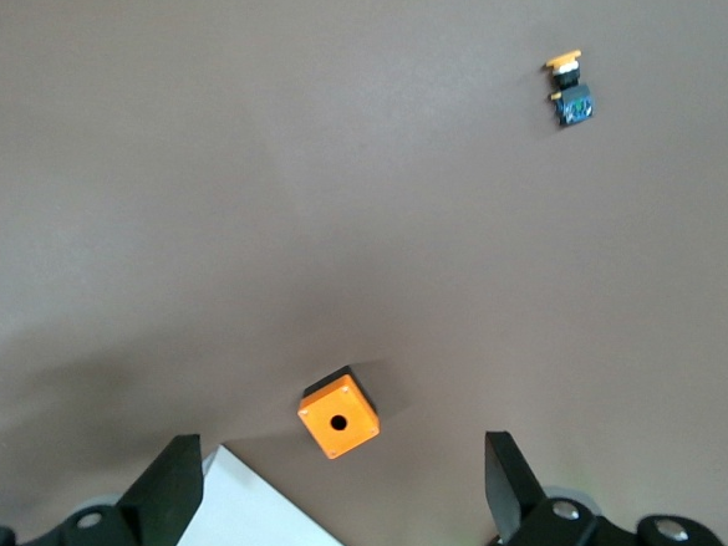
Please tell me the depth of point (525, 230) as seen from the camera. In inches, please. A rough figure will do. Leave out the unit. 24
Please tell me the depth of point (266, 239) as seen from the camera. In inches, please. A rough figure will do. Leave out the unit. 24
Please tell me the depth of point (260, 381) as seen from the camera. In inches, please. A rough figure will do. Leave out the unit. 26
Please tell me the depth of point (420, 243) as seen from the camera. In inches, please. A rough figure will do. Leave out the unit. 24
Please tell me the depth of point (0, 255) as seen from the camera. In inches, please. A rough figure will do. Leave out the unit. 24
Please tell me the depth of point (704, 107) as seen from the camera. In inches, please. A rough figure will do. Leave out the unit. 23
